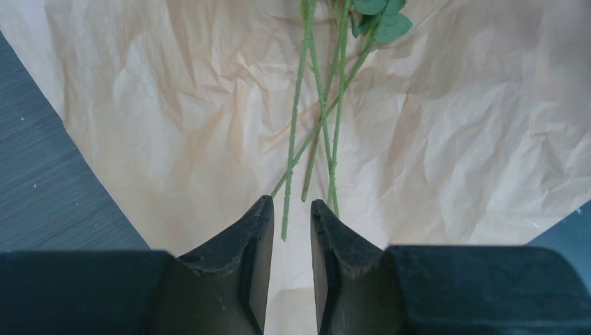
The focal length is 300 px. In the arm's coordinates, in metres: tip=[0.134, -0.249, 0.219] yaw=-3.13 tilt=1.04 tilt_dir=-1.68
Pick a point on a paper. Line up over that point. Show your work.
Paper: at (163, 75)
Spot straight below the gripper: (259, 211)
Gap right in the picture ≈ -0.112 m
Gap up in the picture ≈ 0.154 m
Picture right, in the arm's axes = (cos(yaw), sin(yaw)) = (cos(-3.13), sin(-3.13)) = (-1.000, -0.012)
Picture up, in the arm's axes = (-sin(yaw), cos(yaw)) = (0.012, -1.000)
Move = gap right × picture right + gap up × picture up = -0.112 × (-1.000, -0.012) + 0.154 × (0.012, -1.000) = (0.114, -0.153) m
New position = tip + move = (0.134, -0.249) + (0.114, -0.153) = (0.248, -0.402) m
Length of the move = √(0.114² + (-0.153)²) = 0.191 m
Lined up before the move (within 0.02 m)? 0.191 ≥ 0.02, so no
